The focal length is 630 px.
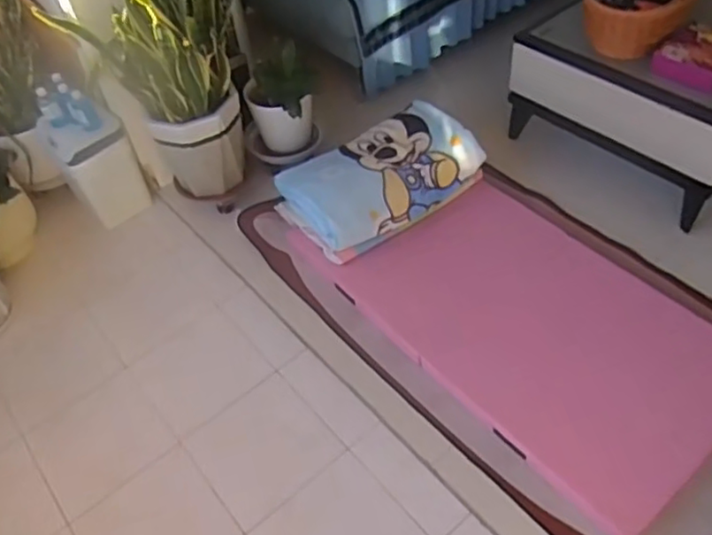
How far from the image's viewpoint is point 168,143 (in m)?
1.78

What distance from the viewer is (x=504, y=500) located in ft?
4.47

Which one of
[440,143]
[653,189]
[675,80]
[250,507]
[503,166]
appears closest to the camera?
[250,507]

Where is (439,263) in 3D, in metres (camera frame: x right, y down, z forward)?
(0.234, -0.011, 1.772)

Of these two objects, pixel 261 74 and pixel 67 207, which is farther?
pixel 67 207

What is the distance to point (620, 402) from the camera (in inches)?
62.64

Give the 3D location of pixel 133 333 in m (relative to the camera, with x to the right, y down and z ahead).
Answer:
(-0.635, 0.188, 1.804)

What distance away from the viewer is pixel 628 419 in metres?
1.57

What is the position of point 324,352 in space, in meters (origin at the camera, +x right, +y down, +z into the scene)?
(-0.084, 0.225, 1.662)

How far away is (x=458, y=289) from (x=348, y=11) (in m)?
1.04

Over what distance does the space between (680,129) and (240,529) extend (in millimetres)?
1533

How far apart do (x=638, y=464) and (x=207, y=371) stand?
111.7 centimetres

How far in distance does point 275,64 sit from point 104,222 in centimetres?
76.6

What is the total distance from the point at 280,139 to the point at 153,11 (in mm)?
678

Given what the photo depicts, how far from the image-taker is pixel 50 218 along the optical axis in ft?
6.93

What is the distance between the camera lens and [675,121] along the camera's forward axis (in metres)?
1.72

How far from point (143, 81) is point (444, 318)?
99.8 cm

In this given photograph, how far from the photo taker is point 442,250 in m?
1.80

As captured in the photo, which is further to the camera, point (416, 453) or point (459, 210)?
point (459, 210)

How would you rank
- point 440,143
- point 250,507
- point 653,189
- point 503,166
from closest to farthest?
point 250,507
point 440,143
point 653,189
point 503,166

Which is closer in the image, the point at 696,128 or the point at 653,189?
the point at 696,128

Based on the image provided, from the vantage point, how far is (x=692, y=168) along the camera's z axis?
1.78 meters

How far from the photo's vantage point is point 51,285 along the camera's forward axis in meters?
1.91
